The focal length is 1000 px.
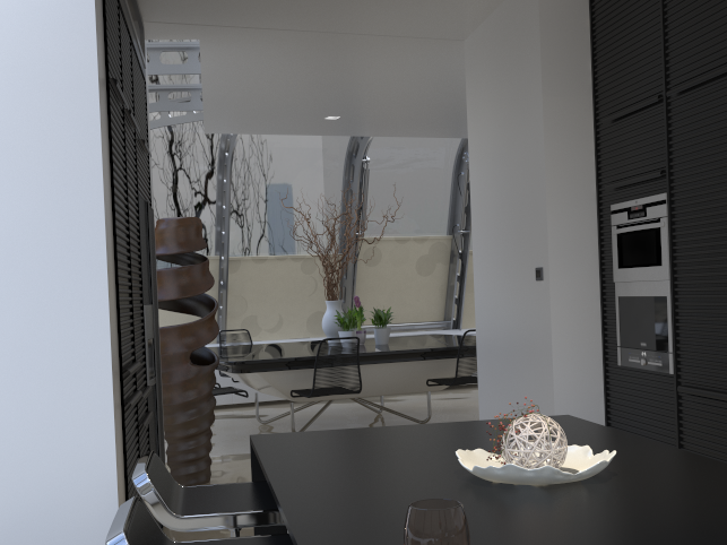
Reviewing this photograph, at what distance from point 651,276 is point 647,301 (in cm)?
14

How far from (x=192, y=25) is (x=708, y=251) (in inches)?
132

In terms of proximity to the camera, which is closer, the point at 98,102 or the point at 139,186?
the point at 98,102

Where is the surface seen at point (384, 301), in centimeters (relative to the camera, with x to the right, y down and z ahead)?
(27, 36, 1251)

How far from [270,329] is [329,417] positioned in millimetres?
2164

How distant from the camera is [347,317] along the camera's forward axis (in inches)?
360

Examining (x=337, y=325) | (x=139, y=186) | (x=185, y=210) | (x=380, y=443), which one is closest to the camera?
(x=380, y=443)

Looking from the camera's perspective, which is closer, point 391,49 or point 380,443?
point 380,443

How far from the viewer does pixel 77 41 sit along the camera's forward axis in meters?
3.39

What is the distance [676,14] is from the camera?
173 inches

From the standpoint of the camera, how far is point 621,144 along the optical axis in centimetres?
499

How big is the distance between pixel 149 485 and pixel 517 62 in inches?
152

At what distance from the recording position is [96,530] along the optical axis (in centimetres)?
336

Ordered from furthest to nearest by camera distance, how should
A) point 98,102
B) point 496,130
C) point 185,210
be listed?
point 185,210 → point 496,130 → point 98,102

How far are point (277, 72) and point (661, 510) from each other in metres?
6.03

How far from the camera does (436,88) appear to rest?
8.28 metres

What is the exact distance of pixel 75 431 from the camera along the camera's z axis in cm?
335

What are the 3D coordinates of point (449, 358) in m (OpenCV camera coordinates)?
(0.77, 0.78, 8.97)

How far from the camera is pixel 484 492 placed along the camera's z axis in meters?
2.02

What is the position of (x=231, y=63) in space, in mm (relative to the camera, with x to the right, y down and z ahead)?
(-927, -1458, 7058)

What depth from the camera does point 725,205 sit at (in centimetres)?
404

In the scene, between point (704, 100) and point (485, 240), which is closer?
point (704, 100)

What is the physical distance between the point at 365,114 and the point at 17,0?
612cm
